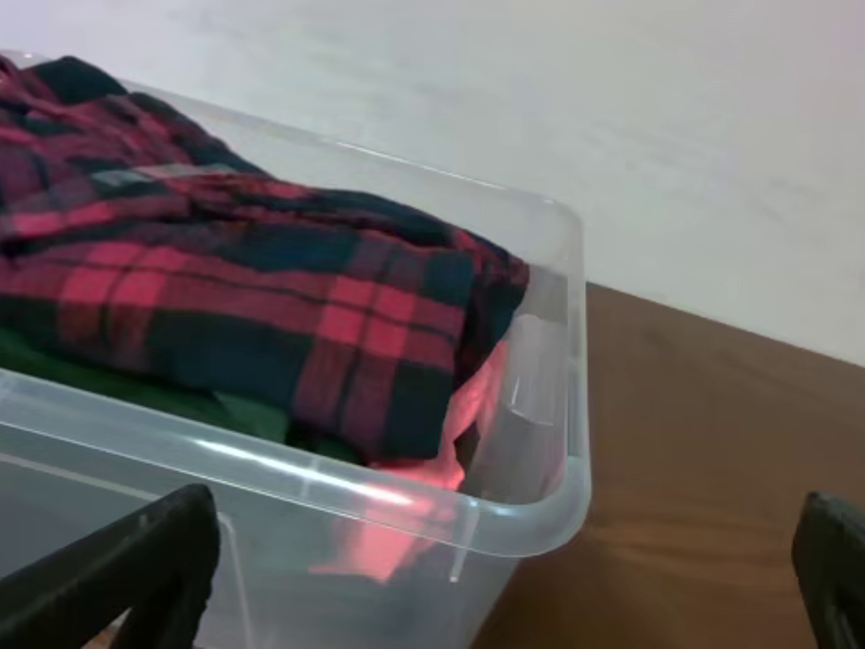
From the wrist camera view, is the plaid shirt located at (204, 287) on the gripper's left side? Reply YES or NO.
YES

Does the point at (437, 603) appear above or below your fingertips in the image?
below

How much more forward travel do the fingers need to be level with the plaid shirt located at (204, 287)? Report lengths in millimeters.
108 mm

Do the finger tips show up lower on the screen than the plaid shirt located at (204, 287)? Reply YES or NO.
YES

